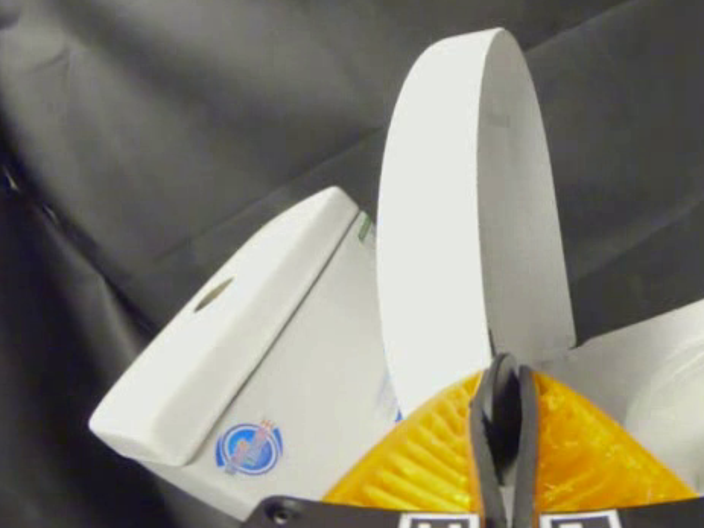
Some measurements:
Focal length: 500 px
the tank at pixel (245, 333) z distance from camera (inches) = 13.2
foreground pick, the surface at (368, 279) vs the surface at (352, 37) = surface at (368, 279)
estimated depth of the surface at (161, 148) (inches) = 24.9
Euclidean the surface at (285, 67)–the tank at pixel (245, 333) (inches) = 16.3
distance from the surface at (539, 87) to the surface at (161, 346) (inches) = 22.0
